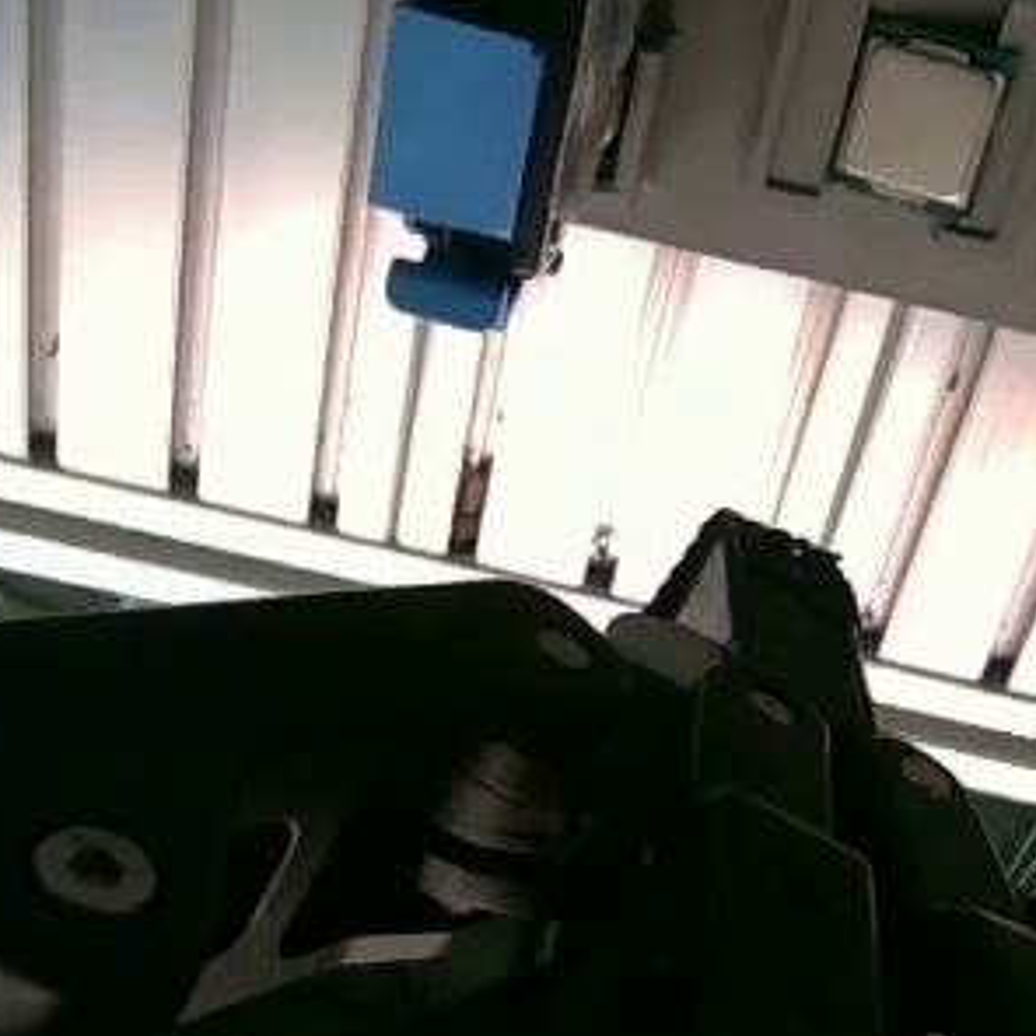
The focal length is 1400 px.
Does the blue block at (460, 85) measure less than 0.82 cm from side to side? Yes or no?
No.
